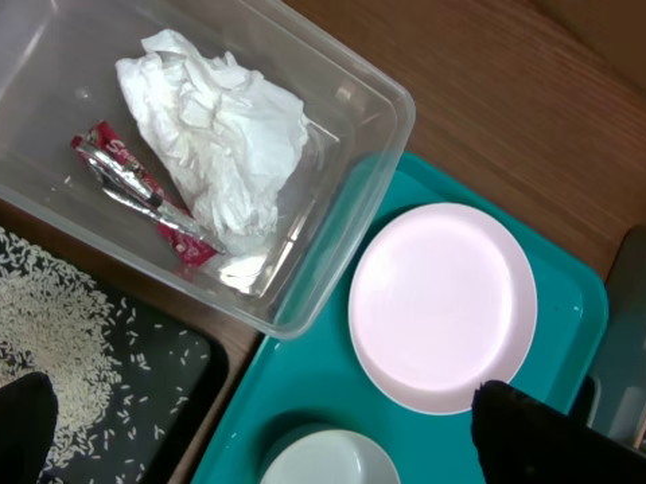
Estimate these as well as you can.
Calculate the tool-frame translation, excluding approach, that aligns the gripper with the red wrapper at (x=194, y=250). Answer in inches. left: 2.2 inches / down: 3.3 inches
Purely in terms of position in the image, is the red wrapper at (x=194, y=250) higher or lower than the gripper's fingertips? higher
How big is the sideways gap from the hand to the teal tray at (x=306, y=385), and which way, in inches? right: 1.3 inches
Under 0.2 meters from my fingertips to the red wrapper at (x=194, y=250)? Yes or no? no
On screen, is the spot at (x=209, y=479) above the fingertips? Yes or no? no
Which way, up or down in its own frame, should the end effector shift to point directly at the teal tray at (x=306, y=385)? down
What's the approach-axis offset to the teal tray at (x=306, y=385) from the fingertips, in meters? about 0.214 meters
